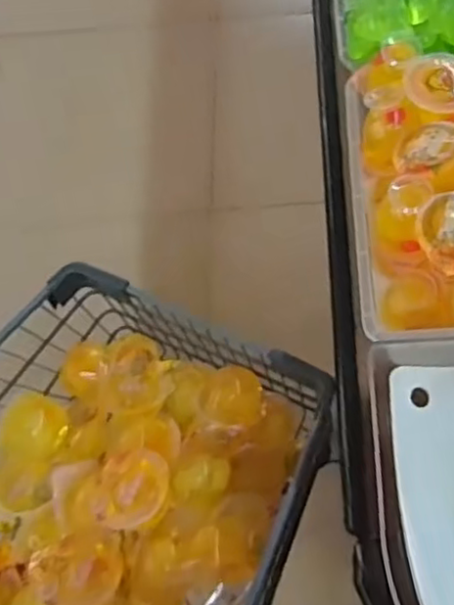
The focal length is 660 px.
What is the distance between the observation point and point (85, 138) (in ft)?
5.860

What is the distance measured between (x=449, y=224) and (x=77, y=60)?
1590 millimetres

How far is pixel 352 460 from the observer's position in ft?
2.238

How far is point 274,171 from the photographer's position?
1.953 meters

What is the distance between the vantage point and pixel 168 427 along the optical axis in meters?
0.864

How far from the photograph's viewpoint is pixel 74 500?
84.4cm

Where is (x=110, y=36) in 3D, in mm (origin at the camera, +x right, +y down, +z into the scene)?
(-326, -766, 1889)

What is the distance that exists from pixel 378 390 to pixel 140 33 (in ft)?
5.143

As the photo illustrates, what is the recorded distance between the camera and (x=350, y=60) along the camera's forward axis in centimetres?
68.4

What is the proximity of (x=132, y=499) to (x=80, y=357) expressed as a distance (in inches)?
8.25

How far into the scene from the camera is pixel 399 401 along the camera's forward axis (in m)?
0.611

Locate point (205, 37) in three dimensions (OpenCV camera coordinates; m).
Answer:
(-0.053, -0.739, 1.792)

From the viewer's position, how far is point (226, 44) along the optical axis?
179.6 centimetres

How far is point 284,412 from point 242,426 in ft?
0.239

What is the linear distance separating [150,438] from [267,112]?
1.289 metres

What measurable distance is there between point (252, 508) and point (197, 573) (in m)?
0.117

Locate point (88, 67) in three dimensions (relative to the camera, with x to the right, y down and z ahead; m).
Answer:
(-0.375, -0.659, 1.850)

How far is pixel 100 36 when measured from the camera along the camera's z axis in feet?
6.204
